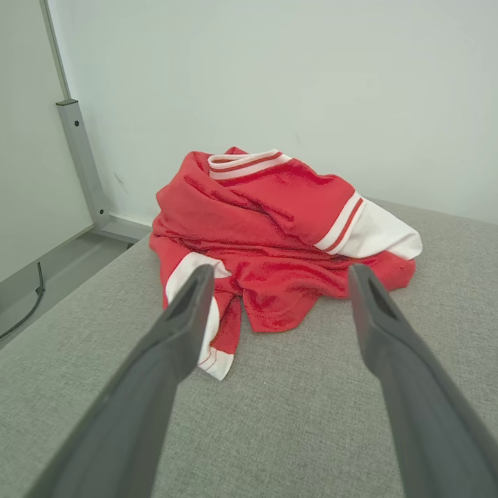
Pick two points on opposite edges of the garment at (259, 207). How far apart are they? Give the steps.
Physical size ≈ 15.2 cm
Edges: (230, 149), (310, 308)
Apparent size = √((310 - 230)² + (308 - 149)²) = 178 px
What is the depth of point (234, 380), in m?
0.216
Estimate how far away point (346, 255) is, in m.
0.270
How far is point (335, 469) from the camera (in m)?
0.177
